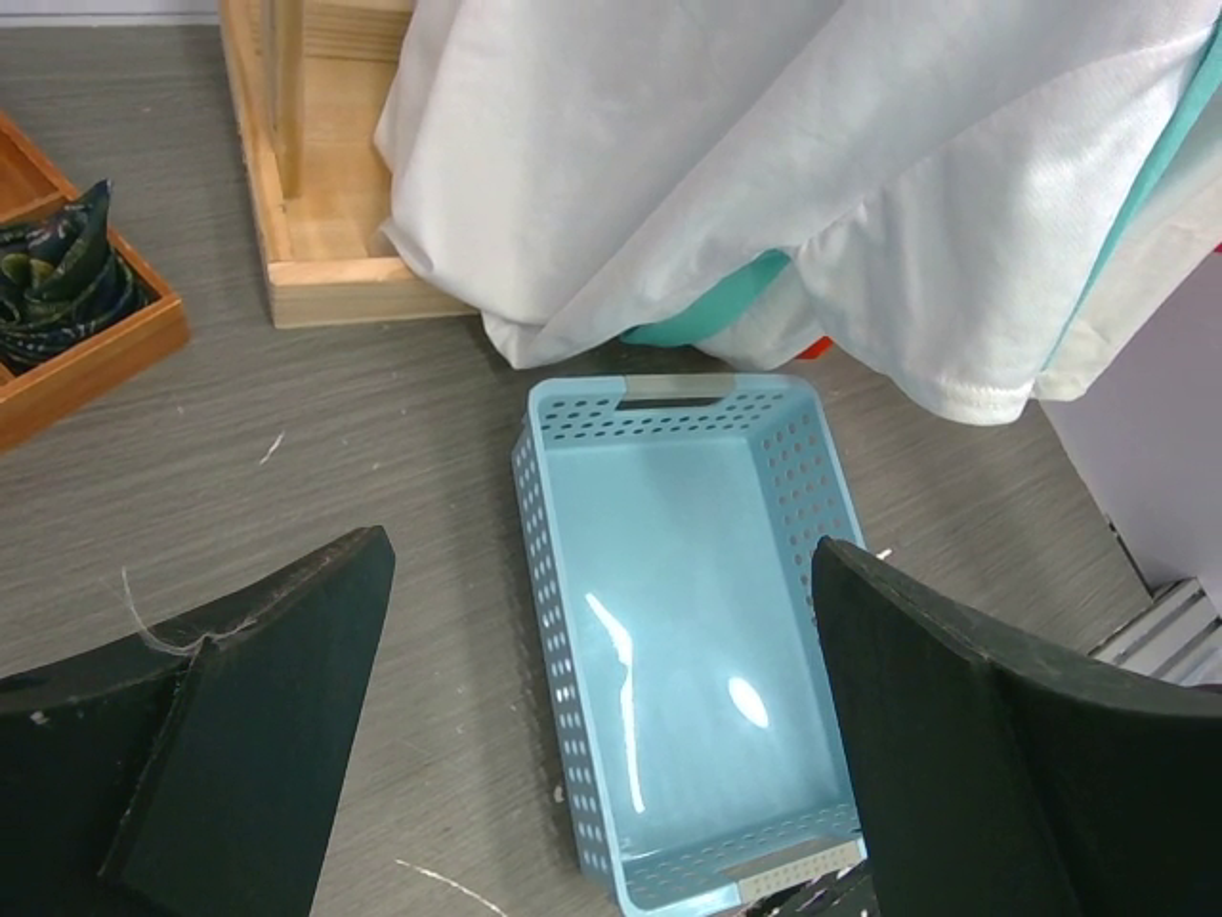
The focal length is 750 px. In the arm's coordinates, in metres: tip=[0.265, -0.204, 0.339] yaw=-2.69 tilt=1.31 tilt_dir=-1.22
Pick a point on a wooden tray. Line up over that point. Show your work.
Wooden tray: pixel (35, 396)
Where the gripper would land: (406, 699)
Error right in the picture ≈ -0.208 m
Error up in the picture ≈ 0.137 m
Picture right, in the arm's axes = (cos(yaw), sin(yaw)) = (cos(-2.69), sin(-2.69)) = (-0.900, -0.436)
Picture up, in the arm's axes = (-sin(yaw), cos(yaw)) = (0.436, -0.900)
Move = error right × picture right + error up × picture up = -0.208 × (-0.900, -0.436) + 0.137 × (0.436, -0.900) = (0.247, -0.033) m
Goal = tip + move = (0.265, -0.204) + (0.247, -0.033) = (0.512, -0.237) m
Length of the move = √(0.247² + (-0.033)²) = 0.249 m
Lined up before moving (within 0.02 m)? 0.249 ≥ 0.02, so no
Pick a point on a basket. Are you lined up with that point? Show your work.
Basket: pixel (680, 497)
Where the gripper would land: (406, 699)
Error right in the picture ≈ 0.176 m
Error up in the picture ≈ 0.148 m
Picture right, in the arm's axes = (cos(yaw), sin(yaw)) = (cos(-2.69), sin(-2.69)) = (-0.900, -0.436)
Picture up, in the arm's axes = (-sin(yaw), cos(yaw)) = (0.436, -0.900)
Move = error right × picture right + error up × picture up = 0.176 × (-0.900, -0.436) + 0.148 × (0.436, -0.900) = (-0.094, -0.210) m
Goal = tip + move = (0.265, -0.204) + (-0.094, -0.210) = (0.171, -0.414) m
Length of the move = √((-0.094)² + (-0.210)²) = 0.230 m
Lined up (within 0.02 m)? 0.230 ≥ 0.02, so no
